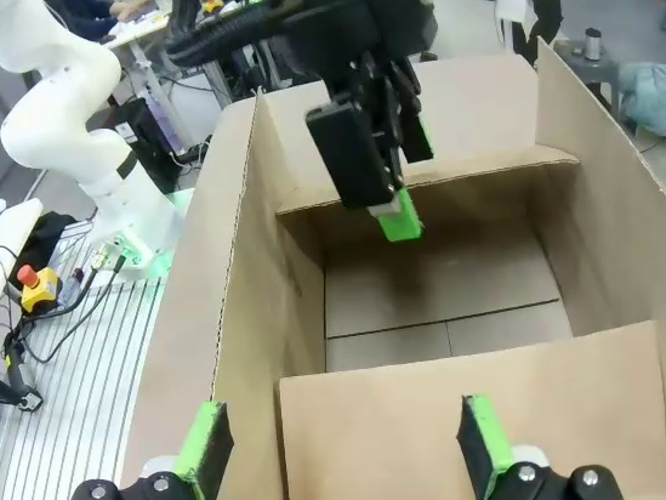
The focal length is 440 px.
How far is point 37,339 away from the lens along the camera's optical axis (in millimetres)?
856

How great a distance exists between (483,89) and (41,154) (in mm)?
708

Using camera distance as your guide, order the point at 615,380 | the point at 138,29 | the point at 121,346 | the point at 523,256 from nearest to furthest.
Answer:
the point at 615,380
the point at 523,256
the point at 121,346
the point at 138,29

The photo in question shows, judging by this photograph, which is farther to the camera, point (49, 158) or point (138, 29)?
point (138, 29)

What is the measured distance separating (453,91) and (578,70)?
1.326 meters

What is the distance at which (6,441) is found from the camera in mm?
676

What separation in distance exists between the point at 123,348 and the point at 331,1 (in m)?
0.776

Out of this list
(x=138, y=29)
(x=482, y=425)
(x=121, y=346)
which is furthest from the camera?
(x=138, y=29)

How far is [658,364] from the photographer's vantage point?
9.13 inches

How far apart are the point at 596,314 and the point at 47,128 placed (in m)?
0.757

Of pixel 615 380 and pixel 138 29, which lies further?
pixel 138 29

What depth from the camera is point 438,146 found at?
59.5cm

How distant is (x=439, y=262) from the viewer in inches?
21.23

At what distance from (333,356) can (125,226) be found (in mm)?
541

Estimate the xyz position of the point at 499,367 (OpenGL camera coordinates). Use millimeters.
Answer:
(104, -71, -256)

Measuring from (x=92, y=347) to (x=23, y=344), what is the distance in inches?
9.33

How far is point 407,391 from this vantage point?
264 mm

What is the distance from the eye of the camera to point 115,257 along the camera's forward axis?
87.0cm

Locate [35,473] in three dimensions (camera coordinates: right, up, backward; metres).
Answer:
(-0.556, -0.412, -0.620)

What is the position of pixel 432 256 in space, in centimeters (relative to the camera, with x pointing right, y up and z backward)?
(12.6, -0.8, -55.0)

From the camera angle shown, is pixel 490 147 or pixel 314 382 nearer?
pixel 314 382

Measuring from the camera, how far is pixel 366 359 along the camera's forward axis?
1.592 feet

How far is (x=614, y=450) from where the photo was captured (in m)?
0.215
